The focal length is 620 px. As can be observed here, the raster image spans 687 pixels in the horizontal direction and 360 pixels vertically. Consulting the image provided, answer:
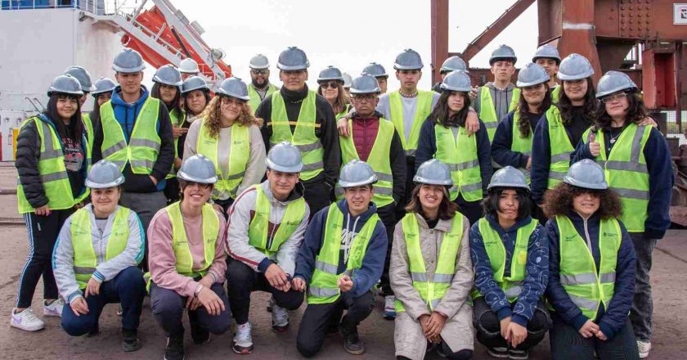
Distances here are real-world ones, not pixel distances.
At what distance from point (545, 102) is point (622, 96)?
0.94 meters

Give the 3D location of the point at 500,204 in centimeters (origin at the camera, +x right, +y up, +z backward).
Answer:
(108, -17, -426)

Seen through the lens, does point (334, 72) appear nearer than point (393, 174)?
No

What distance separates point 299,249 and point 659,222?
2.49 metres

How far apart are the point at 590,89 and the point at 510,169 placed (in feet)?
3.44

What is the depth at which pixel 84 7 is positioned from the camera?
24.0 m

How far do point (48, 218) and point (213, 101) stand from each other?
1.55m

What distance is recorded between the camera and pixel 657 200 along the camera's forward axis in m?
4.15

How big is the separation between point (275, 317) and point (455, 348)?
145 cm

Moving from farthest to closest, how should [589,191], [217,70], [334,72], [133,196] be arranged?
[217,70] > [334,72] > [133,196] > [589,191]

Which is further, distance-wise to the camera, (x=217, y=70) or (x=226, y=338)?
(x=217, y=70)

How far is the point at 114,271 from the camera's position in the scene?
4.32 metres

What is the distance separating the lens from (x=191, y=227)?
437cm

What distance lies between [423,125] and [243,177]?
61.2 inches

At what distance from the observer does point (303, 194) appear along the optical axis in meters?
5.09

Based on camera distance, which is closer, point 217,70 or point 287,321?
point 287,321

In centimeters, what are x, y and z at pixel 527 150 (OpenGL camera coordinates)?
(153, 25, -511)

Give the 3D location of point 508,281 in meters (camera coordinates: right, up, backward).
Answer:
(1.13, -0.69, -4.23)

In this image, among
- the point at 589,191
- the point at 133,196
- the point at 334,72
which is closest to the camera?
the point at 589,191

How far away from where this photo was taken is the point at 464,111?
511cm

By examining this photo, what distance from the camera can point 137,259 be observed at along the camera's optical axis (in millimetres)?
4449

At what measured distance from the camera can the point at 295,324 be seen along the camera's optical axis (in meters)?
4.93

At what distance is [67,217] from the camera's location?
485cm
